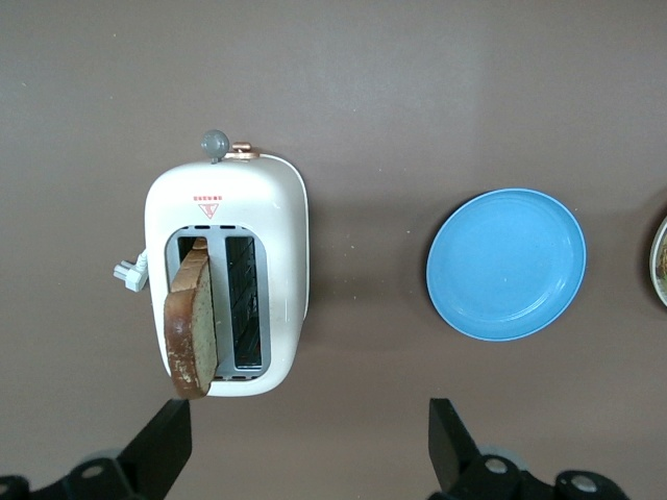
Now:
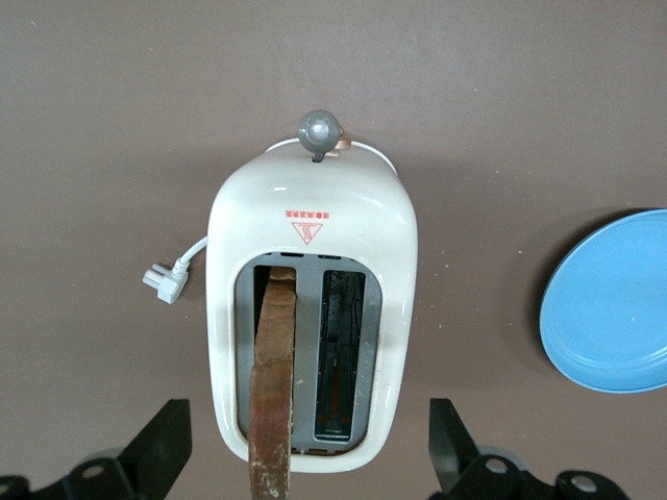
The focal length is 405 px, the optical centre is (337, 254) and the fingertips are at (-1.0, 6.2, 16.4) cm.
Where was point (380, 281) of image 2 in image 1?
[263, 240]
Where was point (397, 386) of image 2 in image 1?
[291, 322]
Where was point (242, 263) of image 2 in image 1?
[168, 235]
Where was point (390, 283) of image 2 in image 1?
[270, 241]
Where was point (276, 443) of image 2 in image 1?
[182, 338]
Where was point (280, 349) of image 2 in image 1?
[188, 283]
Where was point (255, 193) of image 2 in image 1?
[172, 186]
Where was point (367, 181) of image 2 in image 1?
[247, 173]
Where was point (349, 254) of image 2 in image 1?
[239, 223]
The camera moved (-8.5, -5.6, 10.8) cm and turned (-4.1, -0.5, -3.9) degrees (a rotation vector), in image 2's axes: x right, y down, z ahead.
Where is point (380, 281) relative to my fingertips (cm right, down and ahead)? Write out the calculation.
In image 1: (263, 240)
Lens distortion: small
With the camera's turn undone = (263, 240) rotated by (4.1, 0.5, 3.9) degrees = (268, 206)
Shift in x = 268 - 380 = -112 px
Pixels from centre = 268 - 337 = -69 px
Depth = (focal length * move right - pixels from centre * move ahead) / shift = (405 * (-8.5) - (-69) * 10.8) / (-112) = (-3442.5 - (-745.2)) / (-112) = -2697.3 / (-112) = 24.1 cm
Right of the camera = (x - centre x) * depth / focal length = (380 - 337) * 24.1 / 405 = 2.6 cm
Down from the camera = (y - centre y) * depth / focal length = (281 - 254) * 24.1 / 405 = 1.6 cm
Offset = (right, down, depth) - fingertips = (2.6, 1.6, 24.1) - (-1.0, 6.2, 16.4) = (3.6, -4.6, 7.7) cm
Is that point where the fingertips would close? no
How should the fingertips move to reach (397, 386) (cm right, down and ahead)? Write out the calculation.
In image 1: (291, 322)
Lens distortion: small
With the camera's turn undone = (291, 322) rotated by (4.1, 0.5, 3.9) degrees = (291, 289)
Shift in x = 291 - 397 = -106 px
Pixels from centre = 291 - 337 = -46 px
Depth = (focal length * move right - pixels from centre * move ahead) / shift = (405 * (-8.5) - (-46) * 10.8) / (-106) = (-3442.5 - (-496.8)) / (-106) = -2945.7 / (-106) = 27.8 cm
Right of the camera = (x - centre x) * depth / focal length = (397 - 337) * 27.8 / 405 = 4.1 cm
Down from the camera = (y - centre y) * depth / focal length = (386 - 254) * 27.8 / 405 = 9.1 cm
Offset = (right, down, depth) - fingertips = (4.1, 9.1, 27.8) - (-1.0, 6.2, 16.4) = (5.1, 2.9, 11.4) cm
Is that point where the fingertips would close? no
